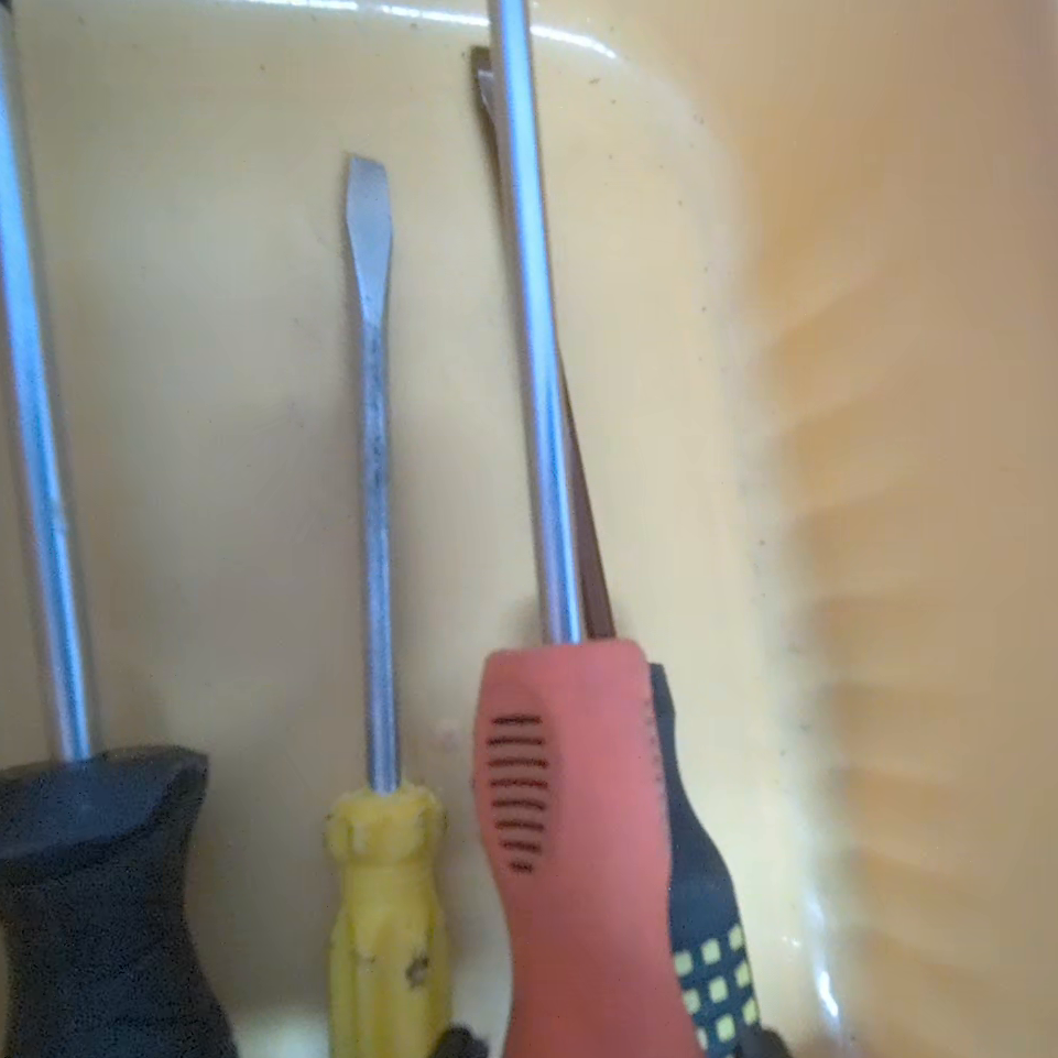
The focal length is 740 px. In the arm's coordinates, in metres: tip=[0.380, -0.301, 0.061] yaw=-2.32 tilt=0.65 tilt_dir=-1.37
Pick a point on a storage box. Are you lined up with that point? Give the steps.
Storage box: pixel (975, 478)
Where the gripper would land if lowered vertically: (604, 1040)
Gap right in the image ≈ 0.053 m
Gap up in the image ≈ 0.070 m
Image right, in the arm's axes = (cos(yaw), sin(yaw)) = (cos(-2.32), sin(-2.32)) = (-0.681, -0.732)
Image up, in the arm's axes = (-sin(yaw), cos(yaw)) = (0.732, -0.681)
Move = gap right * image right + gap up * image up = 0.053 * (-0.681, -0.732) + 0.070 * (0.732, -0.681) = (0.015, -0.086) m
Goal = tip + move = (0.380, -0.301) + (0.015, -0.086) = (0.395, -0.387) m
Distance to move = sqrt(0.015^2 + (-0.086)^2) = 0.087 m
Lined up (within 0.02 m)? 0.087 >= 0.02, so no
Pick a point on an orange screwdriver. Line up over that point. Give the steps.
Orange screwdriver: pixel (575, 822)
Where the gripper would land if lowered vertically: (604, 1040)
Gap right in the image ≈ -0.010 m
Gap up in the image ≈ 0.030 m
Image right, in the arm's axes = (cos(yaw), sin(yaw)) = (cos(-2.32), sin(-2.32)) = (-0.681, -0.732)
Image up, in the arm's axes = (-sin(yaw), cos(yaw)) = (0.732, -0.681)
Move = gap right * image right + gap up * image up = -0.010 * (-0.681, -0.732) + 0.030 * (0.732, -0.681) = (0.029, -0.013) m
Goal = tip + move = (0.380, -0.301) + (0.029, -0.013) = (0.409, -0.314) m
Distance to move = sqrt(0.029^2 + (-0.013)^2) = 0.032 m
Lined up before the move (within 0.02 m)? 0.032 >= 0.02, so no
